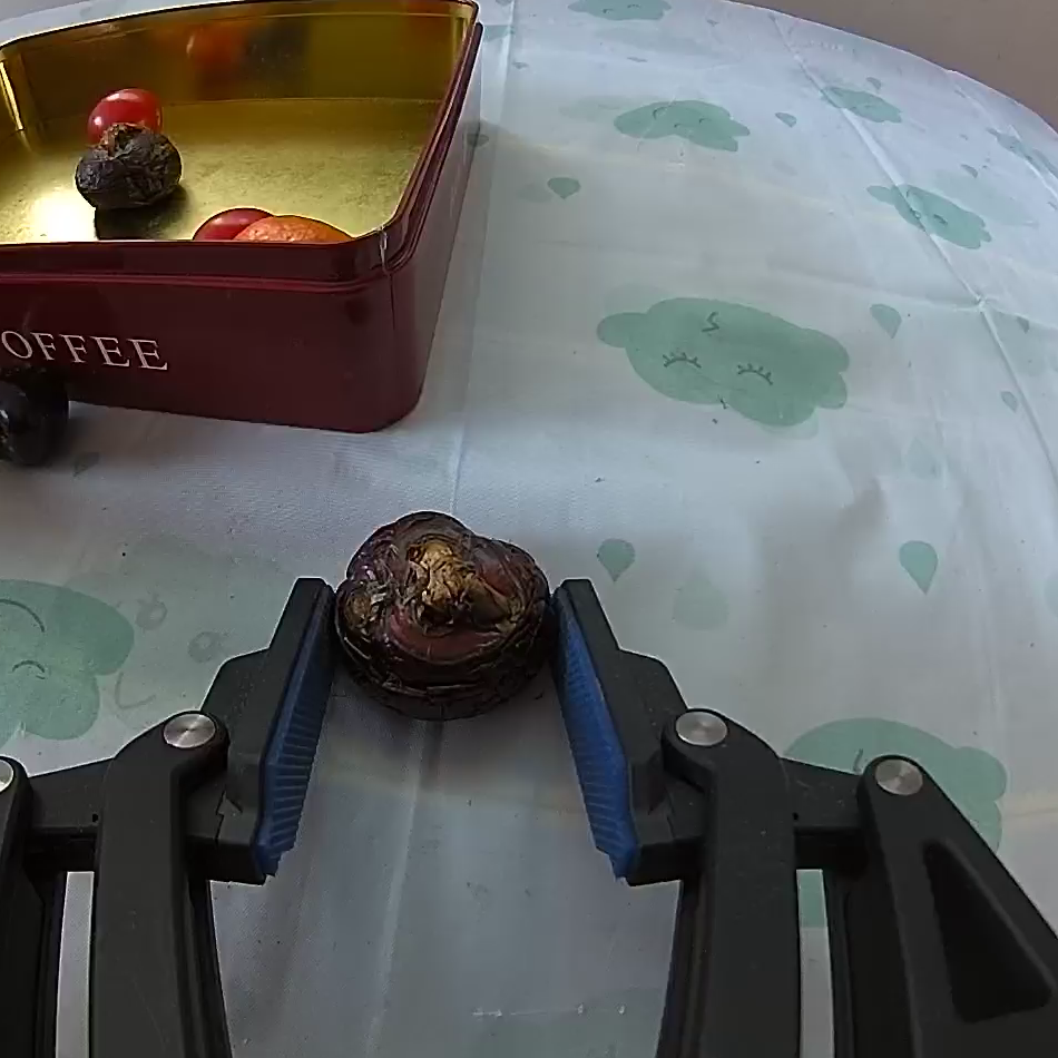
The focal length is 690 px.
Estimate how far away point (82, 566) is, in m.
0.13
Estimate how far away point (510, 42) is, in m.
0.32
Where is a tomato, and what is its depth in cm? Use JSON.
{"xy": [131, 105], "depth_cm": 23.0}
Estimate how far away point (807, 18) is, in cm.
47.6
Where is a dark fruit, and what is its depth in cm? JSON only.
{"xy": [441, 617], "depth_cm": 10.4}
